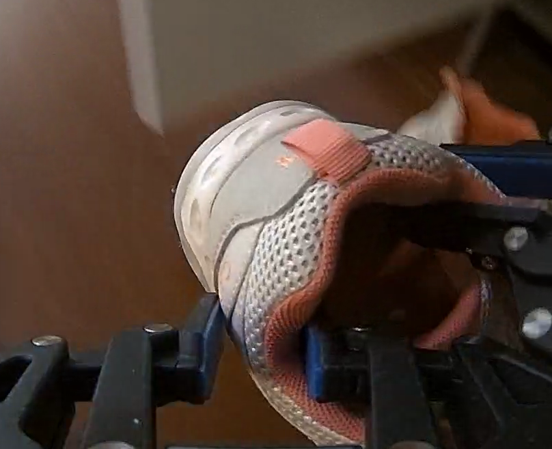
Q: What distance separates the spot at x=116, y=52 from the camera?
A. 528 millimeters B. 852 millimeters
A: A. 528 millimeters
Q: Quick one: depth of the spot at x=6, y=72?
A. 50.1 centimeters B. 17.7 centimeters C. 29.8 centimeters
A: A. 50.1 centimeters
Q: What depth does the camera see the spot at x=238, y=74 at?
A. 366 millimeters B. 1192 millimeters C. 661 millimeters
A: A. 366 millimeters
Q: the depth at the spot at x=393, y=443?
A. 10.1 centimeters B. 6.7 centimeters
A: B. 6.7 centimeters
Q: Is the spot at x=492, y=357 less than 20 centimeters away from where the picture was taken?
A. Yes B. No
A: A. Yes
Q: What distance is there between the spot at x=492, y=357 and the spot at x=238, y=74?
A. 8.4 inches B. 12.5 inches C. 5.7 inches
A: B. 12.5 inches
